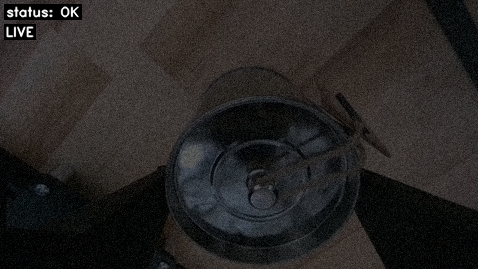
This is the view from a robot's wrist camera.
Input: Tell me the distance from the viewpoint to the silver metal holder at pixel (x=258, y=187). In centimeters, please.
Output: 9.6 centimeters.
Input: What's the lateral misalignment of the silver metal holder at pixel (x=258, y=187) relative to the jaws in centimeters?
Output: Left: 0.3 centimeters.
